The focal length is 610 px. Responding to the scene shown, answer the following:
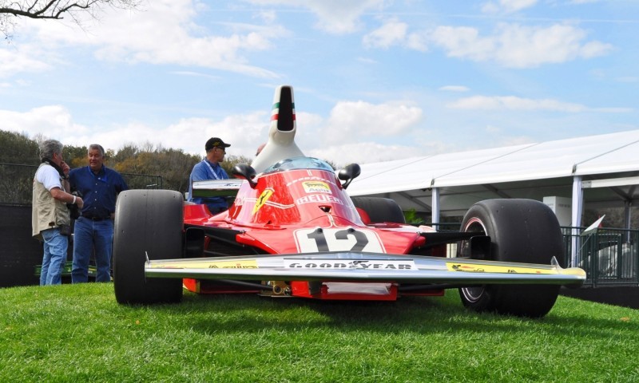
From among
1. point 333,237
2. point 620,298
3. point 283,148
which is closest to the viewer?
point 333,237

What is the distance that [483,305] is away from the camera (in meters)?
4.66

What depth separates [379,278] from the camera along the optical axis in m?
3.39

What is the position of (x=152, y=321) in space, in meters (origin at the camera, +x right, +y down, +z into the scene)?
(-1.06, 0.82, 3.83)

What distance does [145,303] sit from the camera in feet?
14.3

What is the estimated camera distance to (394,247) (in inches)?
169

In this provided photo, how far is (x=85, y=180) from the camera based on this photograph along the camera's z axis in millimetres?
7184

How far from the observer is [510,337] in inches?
143

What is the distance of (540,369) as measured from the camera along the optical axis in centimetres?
302

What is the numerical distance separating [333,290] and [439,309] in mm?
1452

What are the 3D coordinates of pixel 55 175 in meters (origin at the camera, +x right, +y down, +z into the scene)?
(-3.03, -0.18, 6.96)

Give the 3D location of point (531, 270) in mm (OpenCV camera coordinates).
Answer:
(1318, 494, 3777)

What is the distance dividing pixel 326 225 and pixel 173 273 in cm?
149

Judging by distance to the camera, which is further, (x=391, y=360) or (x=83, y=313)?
(x=83, y=313)

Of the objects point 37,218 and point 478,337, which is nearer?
point 478,337

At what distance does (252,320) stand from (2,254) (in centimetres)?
806

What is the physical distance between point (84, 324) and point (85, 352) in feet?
2.28

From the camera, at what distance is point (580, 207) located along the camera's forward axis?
13656 millimetres

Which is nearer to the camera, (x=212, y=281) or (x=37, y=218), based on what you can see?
(x=212, y=281)

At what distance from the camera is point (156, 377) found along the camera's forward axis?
2764mm

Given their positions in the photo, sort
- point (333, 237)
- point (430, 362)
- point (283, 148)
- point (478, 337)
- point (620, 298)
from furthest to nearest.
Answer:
point (620, 298) → point (283, 148) → point (333, 237) → point (478, 337) → point (430, 362)

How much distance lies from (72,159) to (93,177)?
99.8 feet

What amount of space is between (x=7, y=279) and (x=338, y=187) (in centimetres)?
756
